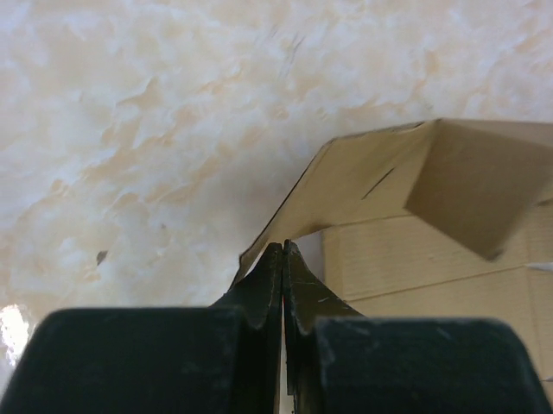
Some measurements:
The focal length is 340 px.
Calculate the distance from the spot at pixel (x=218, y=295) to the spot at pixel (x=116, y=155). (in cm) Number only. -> 10.0
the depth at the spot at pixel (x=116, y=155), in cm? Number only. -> 19.2
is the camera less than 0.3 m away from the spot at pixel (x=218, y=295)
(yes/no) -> Yes
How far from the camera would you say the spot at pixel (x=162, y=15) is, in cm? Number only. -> 20.7
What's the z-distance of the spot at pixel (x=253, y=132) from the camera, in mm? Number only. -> 217
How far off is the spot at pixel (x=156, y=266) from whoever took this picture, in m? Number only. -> 0.193
